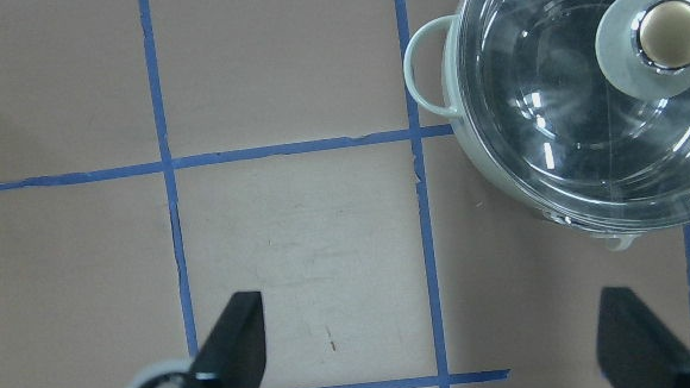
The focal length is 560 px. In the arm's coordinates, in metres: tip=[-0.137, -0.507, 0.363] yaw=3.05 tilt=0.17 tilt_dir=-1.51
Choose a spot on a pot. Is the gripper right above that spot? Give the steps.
Pot: at (571, 112)
Spot straight below the gripper: (422, 197)
Error right in the picture: about 0.126 m
Error up in the picture: about 0.073 m
Picture right, in the arm's axes = (cos(yaw), sin(yaw)) = (cos(3.05), sin(3.05)) = (-0.996, 0.091)
Picture up, in the arm's axes = (-sin(yaw), cos(yaw)) = (-0.091, -0.996)
Move = error right * picture right + error up * picture up = 0.126 * (-0.996, 0.091) + 0.073 * (-0.091, -0.996) = (-0.132, -0.061) m
Goal = tip + move = (-0.137, -0.507) + (-0.132, -0.061) = (-0.269, -0.568) m
Length of the move = sqrt((-0.132)^2 + (-0.061)^2) = 0.145 m
Lined up (within 0.02 m)? 0.145 >= 0.02, so no
